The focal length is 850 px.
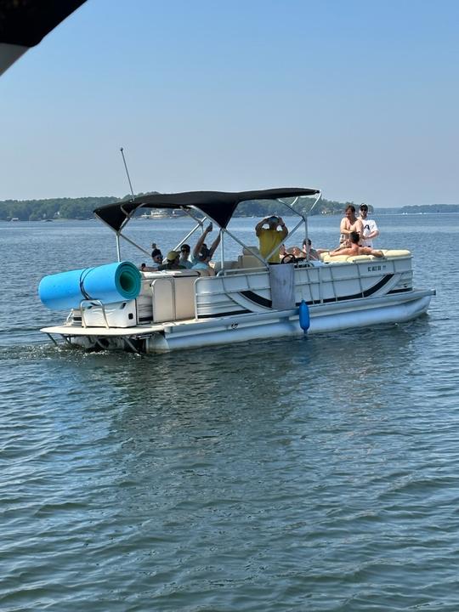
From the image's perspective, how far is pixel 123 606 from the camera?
21.3ft

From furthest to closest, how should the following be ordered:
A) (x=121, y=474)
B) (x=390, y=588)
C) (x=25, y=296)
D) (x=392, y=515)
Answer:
(x=25, y=296)
(x=121, y=474)
(x=392, y=515)
(x=390, y=588)

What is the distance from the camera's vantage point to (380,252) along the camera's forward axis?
66.0ft

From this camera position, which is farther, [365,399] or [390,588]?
[365,399]

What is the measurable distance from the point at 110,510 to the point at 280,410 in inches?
170

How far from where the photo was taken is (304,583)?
6.78 meters

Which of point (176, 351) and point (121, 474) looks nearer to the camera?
point (121, 474)

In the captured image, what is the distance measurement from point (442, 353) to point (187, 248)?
5.70 metres

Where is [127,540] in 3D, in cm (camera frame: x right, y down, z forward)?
(-93, 212, 770)

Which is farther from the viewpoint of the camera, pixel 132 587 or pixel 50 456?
pixel 50 456

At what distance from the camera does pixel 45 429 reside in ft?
37.8

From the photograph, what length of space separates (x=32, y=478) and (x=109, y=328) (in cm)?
732

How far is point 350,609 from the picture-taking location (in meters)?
6.33

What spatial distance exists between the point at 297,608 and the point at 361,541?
4.15ft

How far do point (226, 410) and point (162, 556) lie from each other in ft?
16.7

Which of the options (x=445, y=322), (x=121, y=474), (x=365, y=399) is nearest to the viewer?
(x=121, y=474)

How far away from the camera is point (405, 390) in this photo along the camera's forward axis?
43.8ft

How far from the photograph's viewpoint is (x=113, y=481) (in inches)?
365

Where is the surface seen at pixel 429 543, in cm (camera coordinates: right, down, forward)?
(175, 207, 742)

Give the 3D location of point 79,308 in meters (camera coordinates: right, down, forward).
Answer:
(-2.98, 0.04, 16.89)

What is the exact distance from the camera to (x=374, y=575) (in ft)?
22.5

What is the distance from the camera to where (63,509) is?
27.8ft

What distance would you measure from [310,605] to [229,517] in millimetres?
1865
